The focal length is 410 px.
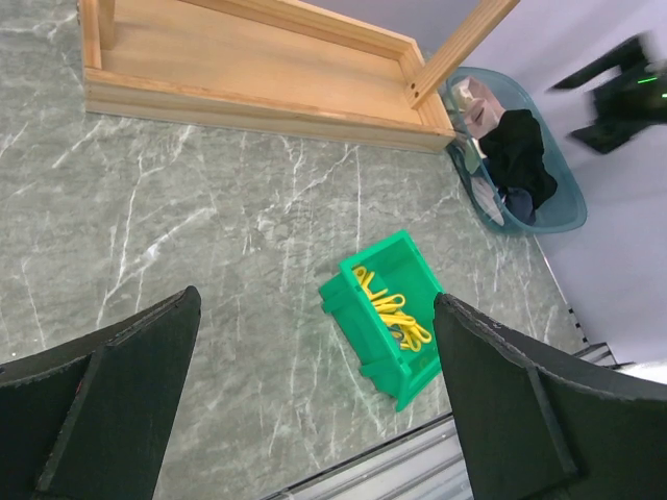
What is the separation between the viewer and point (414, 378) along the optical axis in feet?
1.57

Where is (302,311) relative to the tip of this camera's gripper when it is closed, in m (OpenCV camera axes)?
(-0.029, 0.054, 0.344)

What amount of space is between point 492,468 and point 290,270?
0.42m

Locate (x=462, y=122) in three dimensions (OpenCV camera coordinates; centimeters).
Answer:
(23.4, -23.4, 72.9)

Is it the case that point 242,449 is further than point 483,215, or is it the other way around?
point 483,215

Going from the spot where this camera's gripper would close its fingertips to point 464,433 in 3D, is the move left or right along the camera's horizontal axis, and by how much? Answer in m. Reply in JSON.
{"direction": "right", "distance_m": 0.044}

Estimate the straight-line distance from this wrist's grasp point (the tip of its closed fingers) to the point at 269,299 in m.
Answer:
0.34

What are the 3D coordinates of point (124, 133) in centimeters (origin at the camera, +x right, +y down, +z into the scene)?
(-24.2, -13.9, 47.3)

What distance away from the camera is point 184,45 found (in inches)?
22.24

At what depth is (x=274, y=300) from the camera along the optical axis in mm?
481

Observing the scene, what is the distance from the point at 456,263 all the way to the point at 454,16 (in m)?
0.56

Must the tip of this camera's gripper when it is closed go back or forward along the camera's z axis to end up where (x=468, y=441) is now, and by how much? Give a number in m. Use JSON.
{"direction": "back", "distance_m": 0.037}

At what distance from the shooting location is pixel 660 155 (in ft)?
2.27

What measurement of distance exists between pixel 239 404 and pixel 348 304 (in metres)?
0.16

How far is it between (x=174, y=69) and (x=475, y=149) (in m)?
0.50

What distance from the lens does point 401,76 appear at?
0.81 m

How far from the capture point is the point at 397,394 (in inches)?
18.32

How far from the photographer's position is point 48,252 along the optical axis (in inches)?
15.16

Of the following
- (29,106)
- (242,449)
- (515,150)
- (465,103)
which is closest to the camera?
(242,449)

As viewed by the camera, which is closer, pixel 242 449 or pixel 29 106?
pixel 242 449

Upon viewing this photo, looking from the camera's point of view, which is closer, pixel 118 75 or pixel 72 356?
pixel 72 356

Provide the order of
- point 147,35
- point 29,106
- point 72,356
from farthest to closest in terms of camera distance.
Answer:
1. point 147,35
2. point 29,106
3. point 72,356

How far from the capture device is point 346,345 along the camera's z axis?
0.50 m

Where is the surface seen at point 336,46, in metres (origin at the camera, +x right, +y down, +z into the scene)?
(0.007, -0.376, 0.739)

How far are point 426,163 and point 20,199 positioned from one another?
60.0cm

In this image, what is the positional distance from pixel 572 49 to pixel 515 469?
3.090ft

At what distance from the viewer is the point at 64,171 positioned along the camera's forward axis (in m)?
0.42
